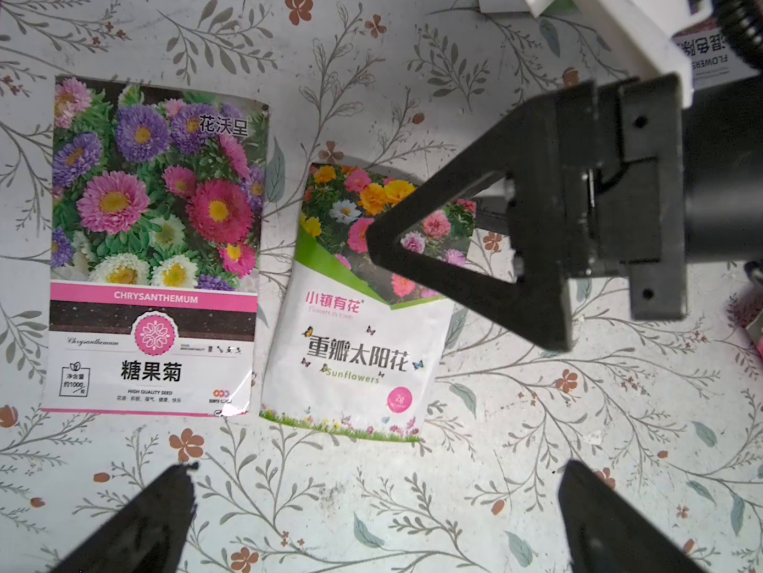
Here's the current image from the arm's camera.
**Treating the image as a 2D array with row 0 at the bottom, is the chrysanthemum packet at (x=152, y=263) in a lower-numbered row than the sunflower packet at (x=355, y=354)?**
no

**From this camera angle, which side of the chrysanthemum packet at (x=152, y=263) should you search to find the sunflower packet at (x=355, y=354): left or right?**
right

